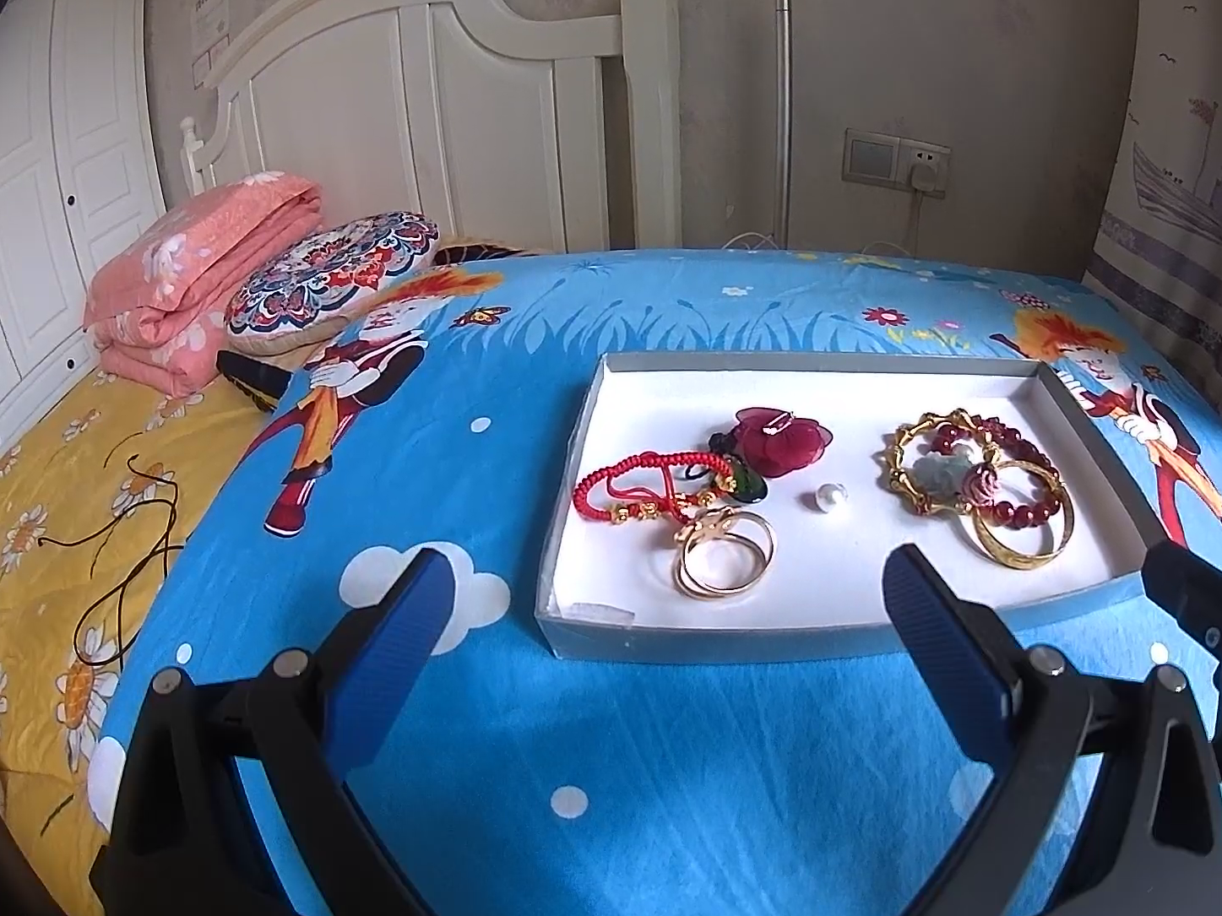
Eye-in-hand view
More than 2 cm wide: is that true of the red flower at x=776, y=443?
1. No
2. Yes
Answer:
2. Yes
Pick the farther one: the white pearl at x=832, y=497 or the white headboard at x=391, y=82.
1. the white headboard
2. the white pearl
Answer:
1. the white headboard
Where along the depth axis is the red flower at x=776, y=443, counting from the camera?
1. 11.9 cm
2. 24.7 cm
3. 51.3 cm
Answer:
2. 24.7 cm
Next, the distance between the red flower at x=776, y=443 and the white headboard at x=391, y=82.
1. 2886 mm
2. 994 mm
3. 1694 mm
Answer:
2. 994 mm
